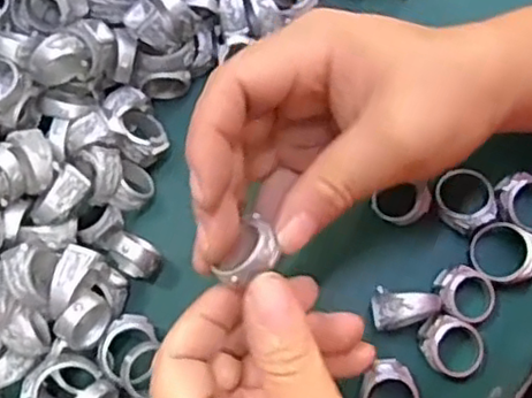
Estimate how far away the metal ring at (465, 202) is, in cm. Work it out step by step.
Edge pixels: (466, 168), (466, 236)
True size ≈ 3.1 cm
Apparent size = 236 − 168 = 68 px
Focal length ≈ 730 px
Distance from the camera = focal length × true size / apparent size = 730 × 3.1 / 68 = 33.3 cm
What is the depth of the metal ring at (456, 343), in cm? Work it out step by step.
Edge pixels: (451, 314), (451, 380)
True size ≈ 2.8 cm
Apparent size = 380 − 314 = 66 px
Distance from the camera = focal length × true size / apparent size = 730 × 2.8 / 66 = 31.0 cm
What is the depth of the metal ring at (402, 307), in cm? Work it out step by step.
Edge pixels: (370, 304), (440, 311)
True size ≈ 3.0 cm
Apparent size = √((440 − 370)² + (311 − 304)²) = 70 px
Distance from the camera = focal length × true size / apparent size = 730 × 3.0 / 70 = 31.3 cm
